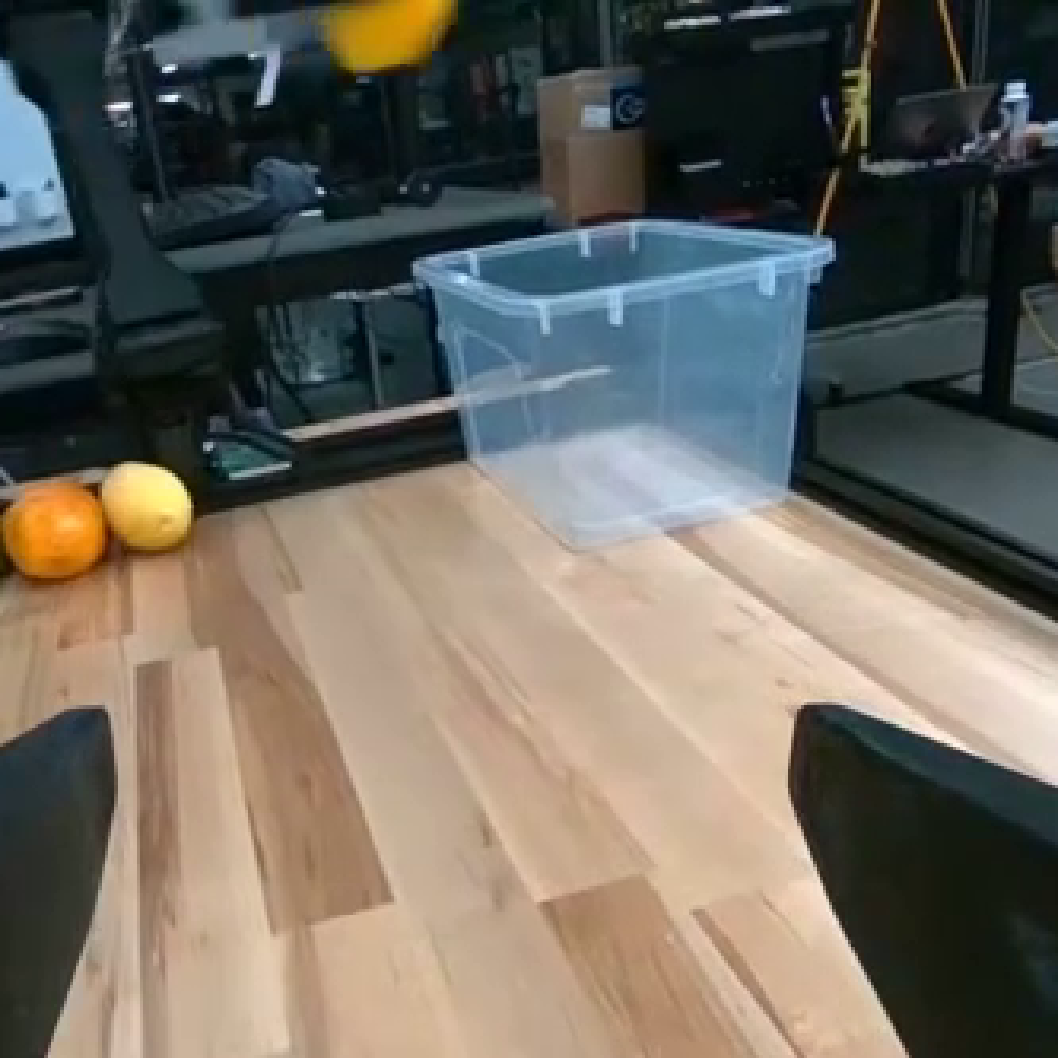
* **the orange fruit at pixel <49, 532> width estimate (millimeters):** 65
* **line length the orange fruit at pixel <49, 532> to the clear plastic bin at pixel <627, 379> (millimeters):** 363
